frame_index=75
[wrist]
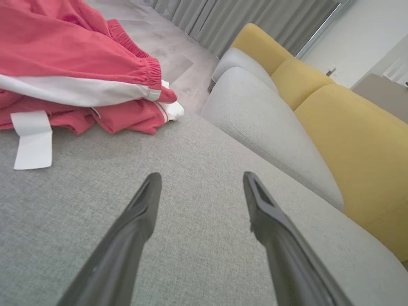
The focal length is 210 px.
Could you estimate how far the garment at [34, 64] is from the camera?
The camera is 15.7 cm from the garment at [34, 64].
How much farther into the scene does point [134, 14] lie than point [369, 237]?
175.5 cm farther.
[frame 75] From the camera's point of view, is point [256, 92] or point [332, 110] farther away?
point [332, 110]
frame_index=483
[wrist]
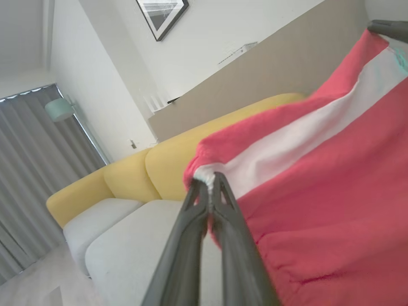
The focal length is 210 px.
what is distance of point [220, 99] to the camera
Its depth is about 114.2 cm.
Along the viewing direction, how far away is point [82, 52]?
Its depth is about 198.8 cm.
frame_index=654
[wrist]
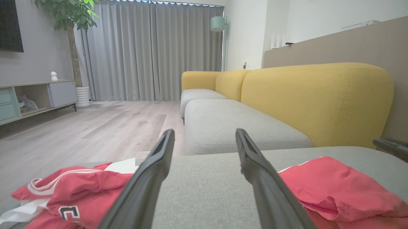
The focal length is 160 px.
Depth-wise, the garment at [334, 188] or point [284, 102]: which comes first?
The garment at [334, 188] is closest.
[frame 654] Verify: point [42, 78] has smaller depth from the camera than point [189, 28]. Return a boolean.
True
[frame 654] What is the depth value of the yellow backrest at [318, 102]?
It's roughly 72.8 cm from the lens.
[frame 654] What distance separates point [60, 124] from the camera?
It's roughly 180.4 cm from the lens.
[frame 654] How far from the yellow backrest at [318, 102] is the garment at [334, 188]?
Around 62.1 cm, point to point.
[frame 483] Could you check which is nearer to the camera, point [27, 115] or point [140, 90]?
Point [140, 90] is the nearer one.
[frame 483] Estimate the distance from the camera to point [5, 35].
I'd estimate 211.1 cm.
